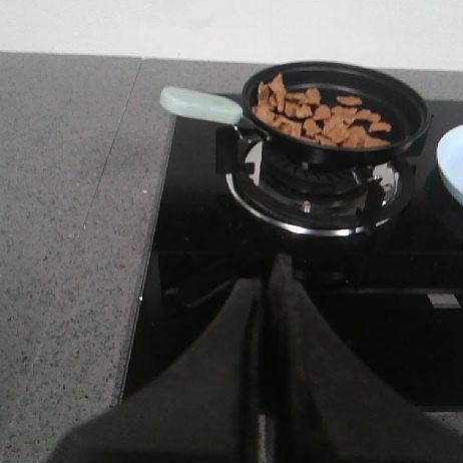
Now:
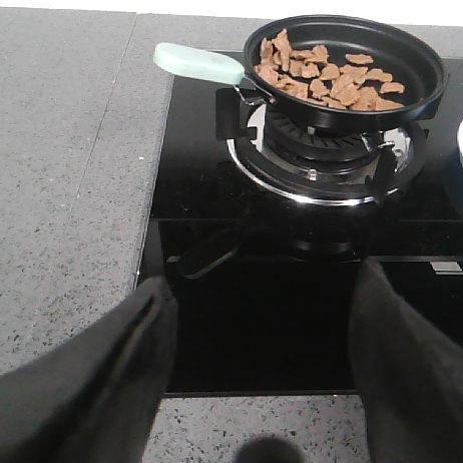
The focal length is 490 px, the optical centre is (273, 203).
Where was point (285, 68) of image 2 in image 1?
[280, 109]
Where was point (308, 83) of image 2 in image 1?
[301, 123]
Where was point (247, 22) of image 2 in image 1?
[245, 66]
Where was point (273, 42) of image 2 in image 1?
[269, 86]
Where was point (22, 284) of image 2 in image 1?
[31, 309]
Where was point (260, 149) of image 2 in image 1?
[257, 183]
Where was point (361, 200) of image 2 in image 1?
[352, 231]
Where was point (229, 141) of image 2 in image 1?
[228, 176]
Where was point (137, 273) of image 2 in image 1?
[140, 298]
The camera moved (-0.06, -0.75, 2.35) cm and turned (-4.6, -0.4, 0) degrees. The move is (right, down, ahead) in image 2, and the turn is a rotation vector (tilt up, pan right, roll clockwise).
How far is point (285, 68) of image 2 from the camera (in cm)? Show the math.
Same point in image 1: (280, 109)
Lens distortion: small
With the camera's turn undone = (280, 109) rotated by (4.6, 0.4, 0) degrees = (284, 67)
Shift in x = 284 - 285 = -1 px, too small to triangulate
Depth by eye ≈ 41.4 cm
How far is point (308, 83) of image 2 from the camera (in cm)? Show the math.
Same point in image 1: (301, 123)
Lens distortion: small
With the camera's turn undone = (301, 123) rotated by (4.6, 0.4, 0) degrees = (305, 82)
Shift in x = 305 - 308 = -3 px, too small to triangulate
Depth by eye ≈ 41.1 cm
